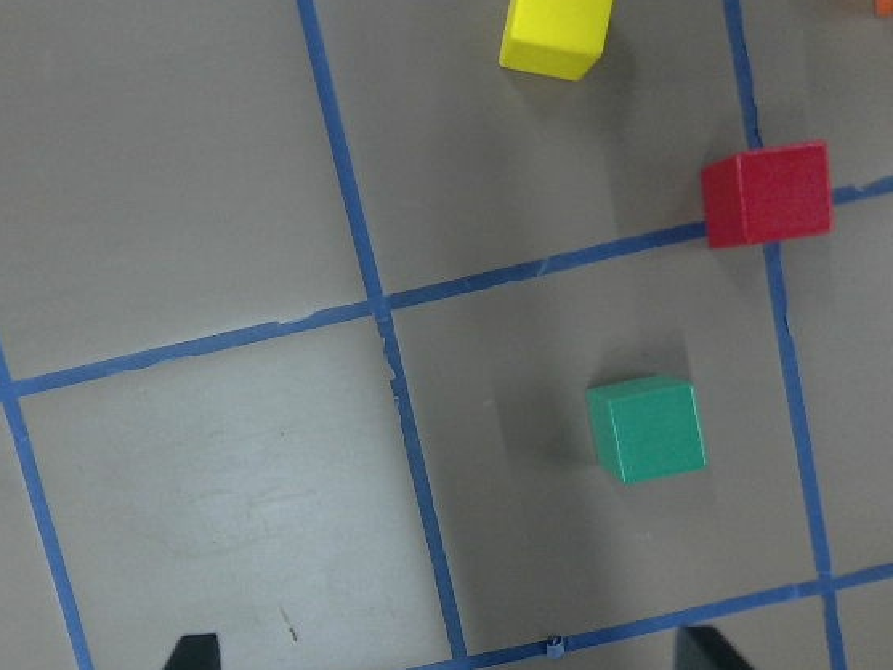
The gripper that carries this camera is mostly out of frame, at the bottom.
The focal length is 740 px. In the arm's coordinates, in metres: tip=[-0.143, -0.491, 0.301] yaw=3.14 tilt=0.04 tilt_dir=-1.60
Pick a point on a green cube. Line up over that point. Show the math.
Green cube: at (645, 423)
Going straight down, the gripper lands at: (407, 436)
Error right in the picture: about 0.131 m
Error up in the picture: about 0.012 m
Picture right, in the arm's axes = (cos(yaw), sin(yaw)) = (cos(3.14), sin(3.14)) = (-1.000, 0.002)
Picture up, in the arm's axes = (-sin(yaw), cos(yaw)) = (-0.002, -1.000)
Move = error right * picture right + error up * picture up = 0.131 * (-1.000, 0.002) + 0.012 * (-0.002, -1.000) = (-0.131, -0.012) m
New position = tip + move = (-0.143, -0.491) + (-0.131, -0.012) = (-0.274, -0.503) m
Length of the move = sqrt((-0.131)^2 + (-0.012)^2) = 0.132 m
Already lined up (within 0.02 m)? 0.132 >= 0.02, so no
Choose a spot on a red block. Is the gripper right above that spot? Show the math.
Red block: at (767, 196)
Going straight down, the gripper lands at: (407, 436)
Error right in the picture: about 0.195 m
Error up in the picture: about 0.135 m
Picture right, in the arm's axes = (cos(yaw), sin(yaw)) = (cos(3.14), sin(3.14)) = (-1.000, 0.002)
Picture up, in the arm's axes = (-sin(yaw), cos(yaw)) = (-0.002, -1.000)
Move = error right * picture right + error up * picture up = 0.195 * (-1.000, 0.002) + 0.135 * (-0.002, -1.000) = (-0.195, -0.135) m
New position = tip + move = (-0.143, -0.491) + (-0.195, -0.135) = (-0.338, -0.626) m
Length of the move = sqrt((-0.195)^2 + (-0.135)^2) = 0.237 m
Lined up (within 0.02 m)? 0.237 >= 0.02, so no
